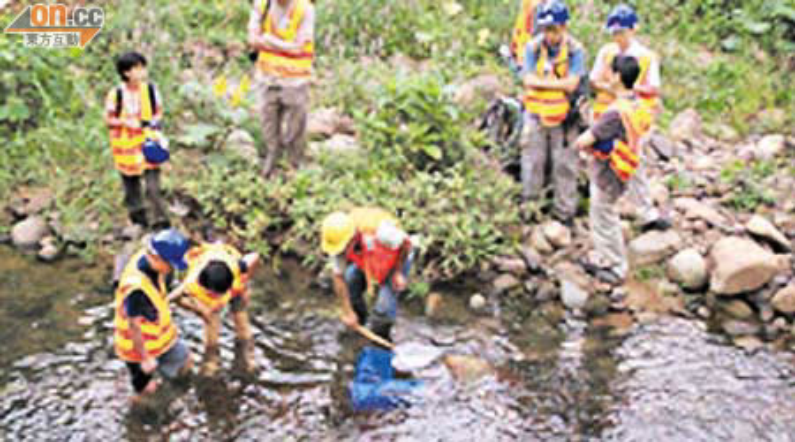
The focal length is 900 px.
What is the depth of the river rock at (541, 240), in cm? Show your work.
Opposite edges: (534, 228), (550, 252)
True size ≈ 24.6 cm
Apparent size = √((550 - 534)² + (252 - 228)²) = 29 px
Distance from the camera = focal length × true size / apparent size = 900 × 24.6 / 29 = 763.4 cm
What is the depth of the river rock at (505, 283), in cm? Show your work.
Opposite edges: (492, 289), (517, 278)
True size ≈ 23.2 cm
Apparent size = √((517 - 492)² + (289 - 278)²) = 27 px
Distance from the camera = focal length × true size / apparent size = 900 × 23.2 / 27 = 773.3 cm
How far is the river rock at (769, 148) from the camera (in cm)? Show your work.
Opposite edges: (754, 146), (784, 146)
True size ≈ 29.5 cm
Apparent size = 784 - 754 = 30 px
Distance from the camera = focal length × true size / apparent size = 900 × 29.5 / 30 = 885.0 cm
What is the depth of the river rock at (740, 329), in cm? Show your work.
Opposite edges: (721, 327), (759, 327)
True size ≈ 29.4 cm
Apparent size = 759 - 721 = 38 px
Distance from the camera = focal length × true size / apparent size = 900 × 29.4 / 38 = 696.3 cm
